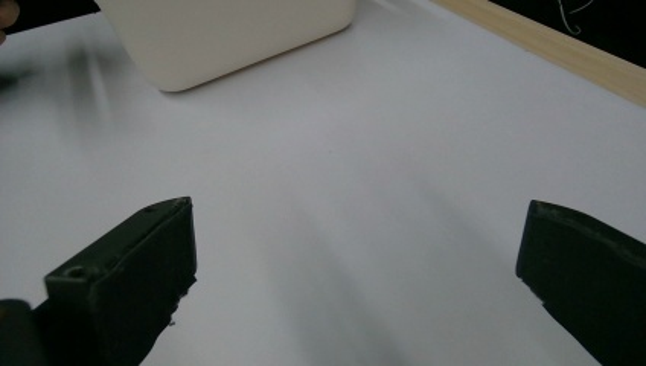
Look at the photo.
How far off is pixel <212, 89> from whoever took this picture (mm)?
Roughly 333 millimetres from the viewpoint.
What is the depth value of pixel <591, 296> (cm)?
It's roughly 6.3 centimetres from the lens.
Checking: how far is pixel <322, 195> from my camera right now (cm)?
Its depth is about 24.3 centimetres.
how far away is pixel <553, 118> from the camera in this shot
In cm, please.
That's 27.6 centimetres.
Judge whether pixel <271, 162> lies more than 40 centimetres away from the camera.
no
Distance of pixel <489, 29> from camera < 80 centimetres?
yes
